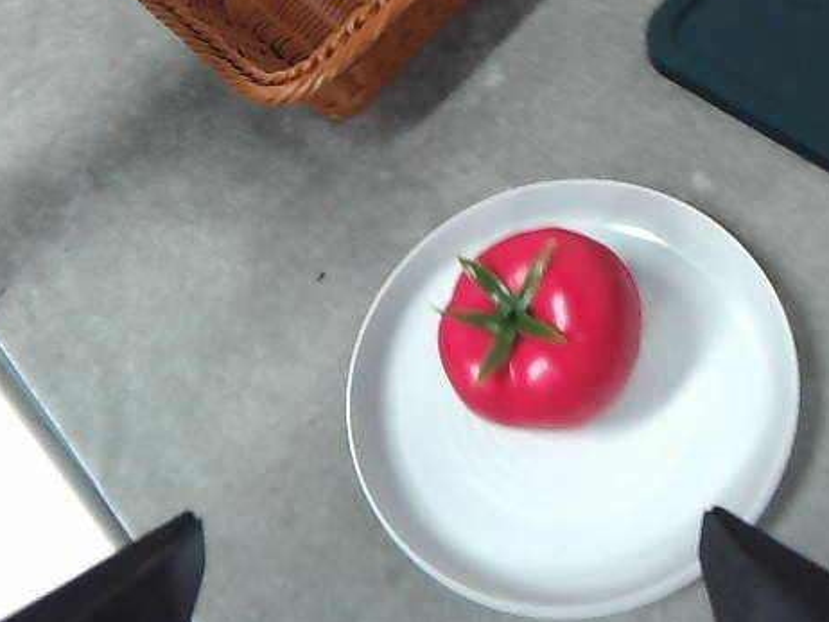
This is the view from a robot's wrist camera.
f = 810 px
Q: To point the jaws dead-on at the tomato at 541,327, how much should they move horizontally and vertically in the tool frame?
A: right: 0.031 meters, down: 0.027 meters
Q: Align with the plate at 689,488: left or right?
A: right
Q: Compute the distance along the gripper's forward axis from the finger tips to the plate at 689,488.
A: 0.169 meters
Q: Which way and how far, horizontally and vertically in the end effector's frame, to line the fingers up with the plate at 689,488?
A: right: 0.092 meters, down: 0.095 meters
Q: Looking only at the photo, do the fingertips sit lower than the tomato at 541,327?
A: yes
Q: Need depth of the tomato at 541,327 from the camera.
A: 0.289 meters
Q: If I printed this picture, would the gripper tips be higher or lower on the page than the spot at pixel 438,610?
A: higher
